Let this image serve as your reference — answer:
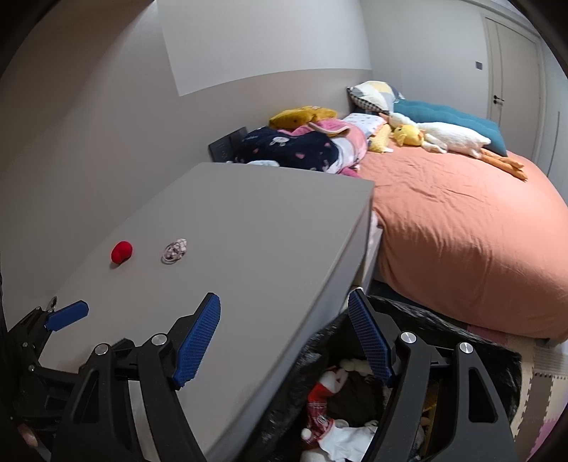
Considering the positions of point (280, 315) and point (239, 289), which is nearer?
point (280, 315)

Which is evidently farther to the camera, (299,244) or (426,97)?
(426,97)

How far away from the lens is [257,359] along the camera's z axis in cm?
18.0

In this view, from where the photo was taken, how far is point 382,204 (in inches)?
29.32

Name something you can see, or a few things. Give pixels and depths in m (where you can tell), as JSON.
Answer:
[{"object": "bed", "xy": [462, 227], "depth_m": 0.606}, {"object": "grey tabletop", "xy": [249, 231], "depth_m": 0.316}, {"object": "closed door", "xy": [511, 82]}]

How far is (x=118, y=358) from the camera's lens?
0.061 meters

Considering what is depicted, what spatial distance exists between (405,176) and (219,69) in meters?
0.874

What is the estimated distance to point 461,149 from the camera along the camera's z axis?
968 millimetres

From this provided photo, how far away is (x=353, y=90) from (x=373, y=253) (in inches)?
56.31

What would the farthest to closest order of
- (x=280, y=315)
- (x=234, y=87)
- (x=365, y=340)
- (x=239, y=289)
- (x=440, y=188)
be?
1. (x=440, y=188)
2. (x=234, y=87)
3. (x=239, y=289)
4. (x=280, y=315)
5. (x=365, y=340)

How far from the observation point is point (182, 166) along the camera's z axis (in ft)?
1.797

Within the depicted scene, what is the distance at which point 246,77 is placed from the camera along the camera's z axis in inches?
24.14

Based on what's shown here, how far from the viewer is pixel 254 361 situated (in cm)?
17.9

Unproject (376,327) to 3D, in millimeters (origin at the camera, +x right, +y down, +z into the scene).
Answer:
(39, 38, 82)

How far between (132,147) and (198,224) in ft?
0.990

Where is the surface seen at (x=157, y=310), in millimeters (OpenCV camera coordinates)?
(-162, 91, 234)

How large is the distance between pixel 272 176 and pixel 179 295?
290 mm

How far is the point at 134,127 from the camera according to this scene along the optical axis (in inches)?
15.16
